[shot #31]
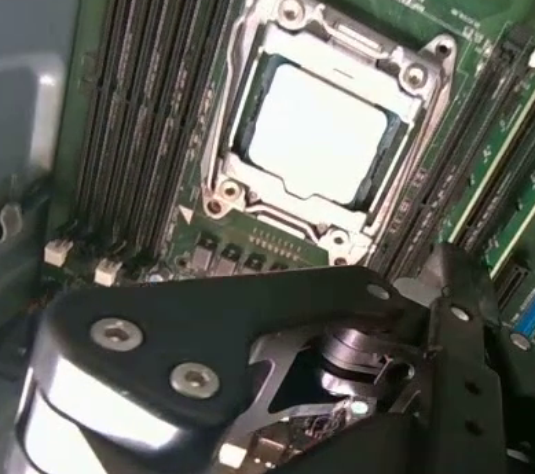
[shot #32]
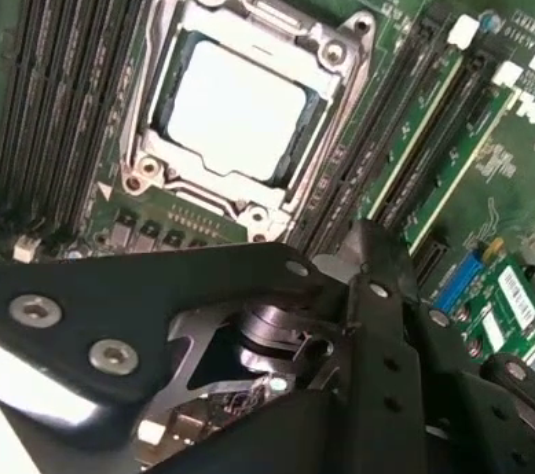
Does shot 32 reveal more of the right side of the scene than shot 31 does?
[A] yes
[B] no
A
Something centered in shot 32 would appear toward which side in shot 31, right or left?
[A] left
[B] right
B
